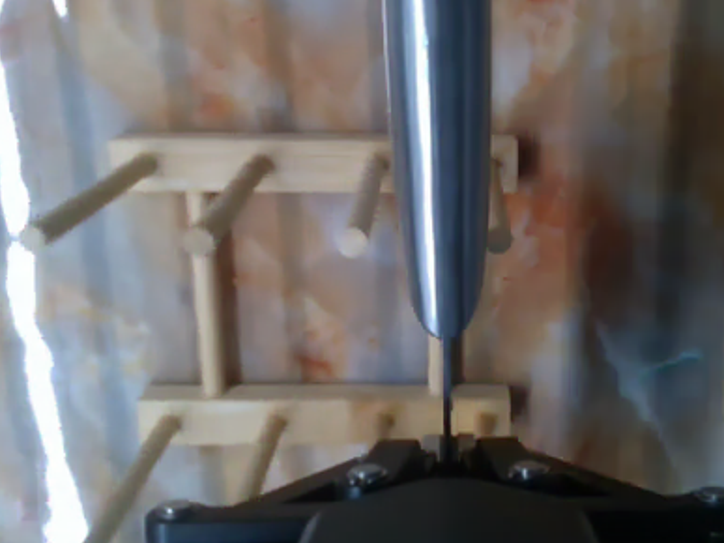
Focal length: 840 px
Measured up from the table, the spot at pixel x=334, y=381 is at 0.000 metres.
